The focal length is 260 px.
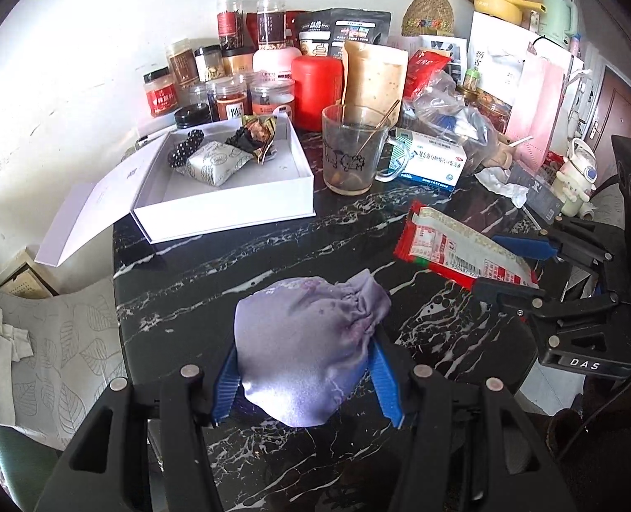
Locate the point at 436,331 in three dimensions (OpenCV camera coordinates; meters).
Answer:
(0.125, 0.078, 0.233)

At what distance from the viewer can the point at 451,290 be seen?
263 mm

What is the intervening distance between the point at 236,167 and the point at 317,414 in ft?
1.16

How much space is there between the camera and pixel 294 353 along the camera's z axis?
0.09 meters

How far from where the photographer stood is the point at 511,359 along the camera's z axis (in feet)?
0.68

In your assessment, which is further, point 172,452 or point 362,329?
point 362,329

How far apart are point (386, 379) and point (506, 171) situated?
0.54 m

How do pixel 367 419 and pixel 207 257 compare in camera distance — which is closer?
pixel 367 419

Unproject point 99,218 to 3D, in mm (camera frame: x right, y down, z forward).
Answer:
(-309, -53, 266)

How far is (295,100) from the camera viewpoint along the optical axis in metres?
0.43

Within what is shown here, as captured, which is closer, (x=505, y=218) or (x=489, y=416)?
(x=489, y=416)

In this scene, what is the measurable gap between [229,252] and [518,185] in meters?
0.50

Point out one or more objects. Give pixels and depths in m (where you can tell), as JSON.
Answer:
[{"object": "lilac drawstring pouch", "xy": [307, 337], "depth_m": 0.086}, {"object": "black marble table", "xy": [228, 250], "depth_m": 0.287}, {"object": "open white box", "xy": [228, 184]}, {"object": "medicine box", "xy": [431, 163], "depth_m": 0.355}, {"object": "glass mug", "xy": [352, 151]}, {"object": "red canister", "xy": [317, 91], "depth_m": 0.409}]

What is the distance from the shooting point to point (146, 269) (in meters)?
0.27

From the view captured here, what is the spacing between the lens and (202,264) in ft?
0.90

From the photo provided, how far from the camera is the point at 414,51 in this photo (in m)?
0.47

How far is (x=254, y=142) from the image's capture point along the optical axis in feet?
1.14

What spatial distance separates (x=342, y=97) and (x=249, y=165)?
0.23m
